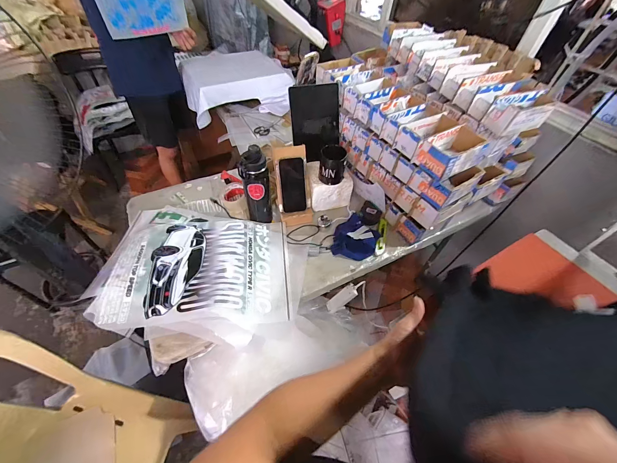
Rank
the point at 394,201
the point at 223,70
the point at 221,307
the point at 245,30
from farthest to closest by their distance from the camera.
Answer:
the point at 245,30 > the point at 223,70 > the point at 394,201 > the point at 221,307

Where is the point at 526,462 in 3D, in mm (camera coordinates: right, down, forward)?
(115, 122, 144)

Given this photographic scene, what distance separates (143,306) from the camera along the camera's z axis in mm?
663

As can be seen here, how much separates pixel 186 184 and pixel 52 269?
479mm

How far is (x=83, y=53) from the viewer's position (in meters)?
1.901

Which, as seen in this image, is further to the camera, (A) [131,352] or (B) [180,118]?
(B) [180,118]

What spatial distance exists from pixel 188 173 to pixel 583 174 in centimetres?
224.1

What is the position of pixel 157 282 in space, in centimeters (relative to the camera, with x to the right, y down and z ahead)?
(-38.8, 13.1, 70.3)

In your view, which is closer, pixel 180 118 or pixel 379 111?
pixel 379 111

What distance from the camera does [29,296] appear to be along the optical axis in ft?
4.908

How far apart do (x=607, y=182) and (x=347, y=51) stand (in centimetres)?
147.1

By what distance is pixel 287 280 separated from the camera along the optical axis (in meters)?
0.790

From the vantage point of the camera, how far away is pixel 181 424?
0.867 metres

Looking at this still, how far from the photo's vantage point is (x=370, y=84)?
3.193ft

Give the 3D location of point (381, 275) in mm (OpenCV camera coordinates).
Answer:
(450, 273, 1690)

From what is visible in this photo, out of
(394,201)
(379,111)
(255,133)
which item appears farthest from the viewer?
(255,133)

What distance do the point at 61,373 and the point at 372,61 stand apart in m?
1.477

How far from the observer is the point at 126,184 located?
92.12 inches

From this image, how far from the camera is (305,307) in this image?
93.1 centimetres

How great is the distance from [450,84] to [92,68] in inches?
94.93

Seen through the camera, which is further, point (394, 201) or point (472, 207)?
point (472, 207)

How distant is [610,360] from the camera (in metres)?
0.460

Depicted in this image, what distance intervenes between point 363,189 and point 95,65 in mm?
2287
